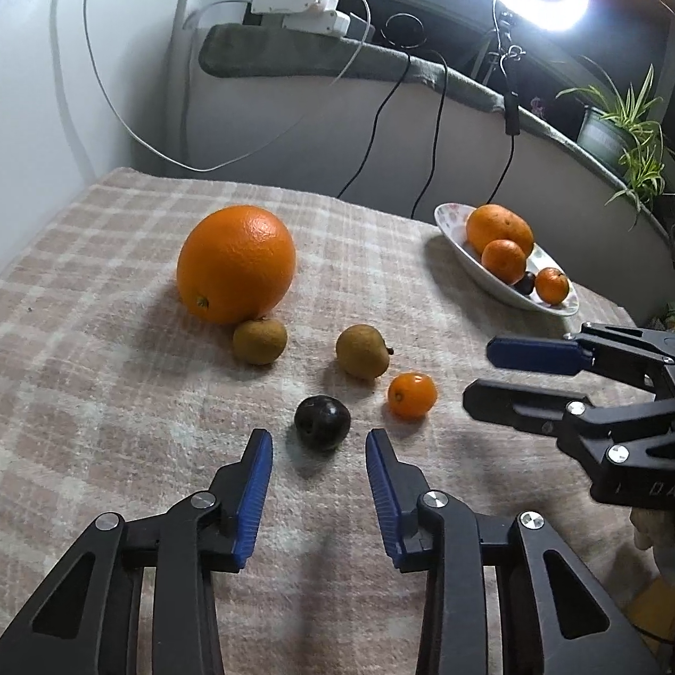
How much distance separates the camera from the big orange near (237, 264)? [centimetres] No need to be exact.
15
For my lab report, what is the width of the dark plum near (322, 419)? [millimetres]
25
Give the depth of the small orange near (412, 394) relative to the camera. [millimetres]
155
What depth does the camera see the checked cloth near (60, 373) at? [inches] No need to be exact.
5
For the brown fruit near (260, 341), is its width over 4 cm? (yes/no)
no
